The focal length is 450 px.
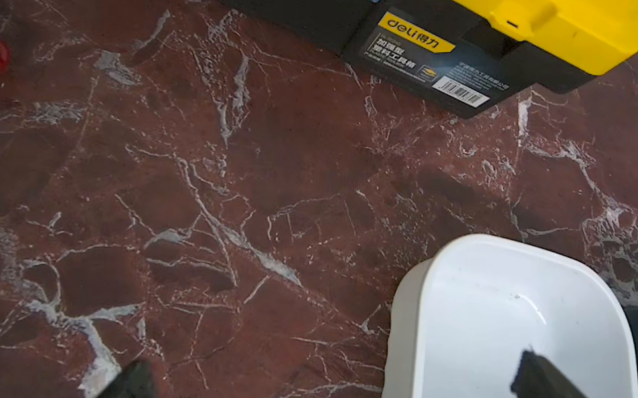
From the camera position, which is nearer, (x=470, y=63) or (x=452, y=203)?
(x=470, y=63)

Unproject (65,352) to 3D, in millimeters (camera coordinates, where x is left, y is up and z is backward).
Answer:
(139, -77, -271)

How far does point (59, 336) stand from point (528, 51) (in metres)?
0.31

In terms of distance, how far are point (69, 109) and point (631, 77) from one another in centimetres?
54.1

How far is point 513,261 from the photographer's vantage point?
0.32m

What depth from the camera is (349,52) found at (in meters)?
0.34

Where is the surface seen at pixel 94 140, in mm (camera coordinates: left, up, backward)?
(144, 37, -292)

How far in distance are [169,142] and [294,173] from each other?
0.290 ft

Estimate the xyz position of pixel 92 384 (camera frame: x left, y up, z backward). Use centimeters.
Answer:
(12.4, -9.3, -27.3)

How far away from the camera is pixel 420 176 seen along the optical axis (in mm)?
361

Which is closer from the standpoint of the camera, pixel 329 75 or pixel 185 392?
pixel 185 392

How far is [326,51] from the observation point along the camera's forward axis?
35.6 centimetres

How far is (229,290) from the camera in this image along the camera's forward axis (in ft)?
0.99

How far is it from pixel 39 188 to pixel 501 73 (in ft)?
1.00

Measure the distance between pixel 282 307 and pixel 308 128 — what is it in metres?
0.12

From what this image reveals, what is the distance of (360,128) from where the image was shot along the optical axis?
0.35m

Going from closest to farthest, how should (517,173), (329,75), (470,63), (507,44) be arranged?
1. (507,44)
2. (470,63)
3. (329,75)
4. (517,173)

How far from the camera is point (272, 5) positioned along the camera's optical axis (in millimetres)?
314

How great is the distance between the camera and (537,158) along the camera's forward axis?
0.40 meters

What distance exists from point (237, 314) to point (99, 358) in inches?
3.08

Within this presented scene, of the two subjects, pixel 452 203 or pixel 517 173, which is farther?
pixel 517 173

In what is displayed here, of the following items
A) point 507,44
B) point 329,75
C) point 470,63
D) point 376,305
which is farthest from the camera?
point 329,75

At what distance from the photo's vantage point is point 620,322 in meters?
0.32
